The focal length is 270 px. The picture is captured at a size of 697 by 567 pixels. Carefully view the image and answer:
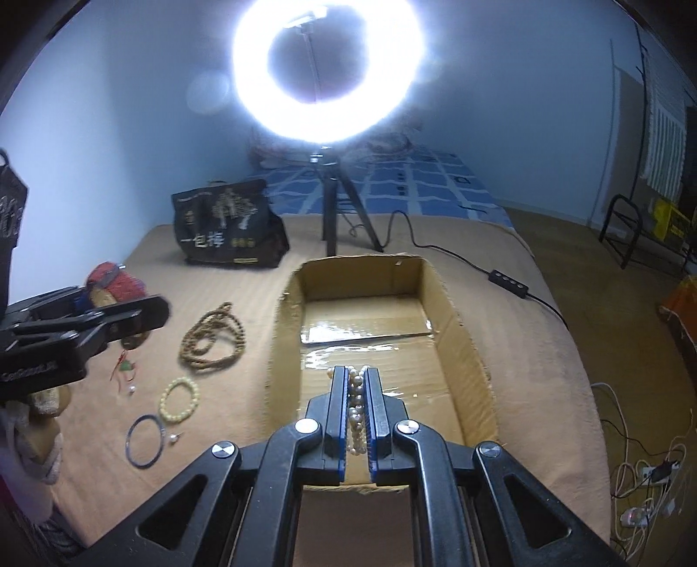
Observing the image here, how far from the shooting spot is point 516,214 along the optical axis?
1.397 metres

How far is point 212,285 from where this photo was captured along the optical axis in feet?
1.401

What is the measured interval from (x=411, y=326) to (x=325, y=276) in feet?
0.418

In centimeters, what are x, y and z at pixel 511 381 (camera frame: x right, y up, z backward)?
(18.3, -8.8, -25.7)

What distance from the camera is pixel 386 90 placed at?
0.250 meters

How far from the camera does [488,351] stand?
0.957ft

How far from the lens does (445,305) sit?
0.280 meters

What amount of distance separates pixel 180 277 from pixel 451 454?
1.786ft

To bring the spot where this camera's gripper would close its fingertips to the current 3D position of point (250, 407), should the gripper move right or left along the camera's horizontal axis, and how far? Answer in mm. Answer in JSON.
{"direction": "left", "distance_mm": 108}

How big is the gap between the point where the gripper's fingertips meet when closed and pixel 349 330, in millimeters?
195

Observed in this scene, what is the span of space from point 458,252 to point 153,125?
3.002 feet

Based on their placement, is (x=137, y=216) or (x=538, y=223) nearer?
(x=137, y=216)

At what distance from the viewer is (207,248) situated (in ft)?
1.493

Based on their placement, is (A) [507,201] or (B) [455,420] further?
(A) [507,201]

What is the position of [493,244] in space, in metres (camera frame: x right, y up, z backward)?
(0.290, 0.119, -0.481)

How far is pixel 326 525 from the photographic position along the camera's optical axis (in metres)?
0.168

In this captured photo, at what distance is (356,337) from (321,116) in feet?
0.989

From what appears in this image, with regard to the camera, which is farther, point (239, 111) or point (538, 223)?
point (538, 223)

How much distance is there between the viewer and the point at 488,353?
0.947ft

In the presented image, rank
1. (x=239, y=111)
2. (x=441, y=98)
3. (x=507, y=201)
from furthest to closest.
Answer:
(x=507, y=201) → (x=441, y=98) → (x=239, y=111)

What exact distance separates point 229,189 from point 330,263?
0.762 ft

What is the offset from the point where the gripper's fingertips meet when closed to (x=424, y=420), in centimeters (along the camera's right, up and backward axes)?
(6.8, -7.4, -10.2)

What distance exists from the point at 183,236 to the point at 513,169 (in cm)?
173.2

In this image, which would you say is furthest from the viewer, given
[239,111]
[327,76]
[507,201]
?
[507,201]

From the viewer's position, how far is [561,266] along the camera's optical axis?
982 mm

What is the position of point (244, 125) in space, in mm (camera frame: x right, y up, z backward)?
(-488, 813, -960)

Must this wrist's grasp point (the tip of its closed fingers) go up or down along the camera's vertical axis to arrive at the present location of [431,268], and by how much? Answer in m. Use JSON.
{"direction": "up", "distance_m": 0.080}
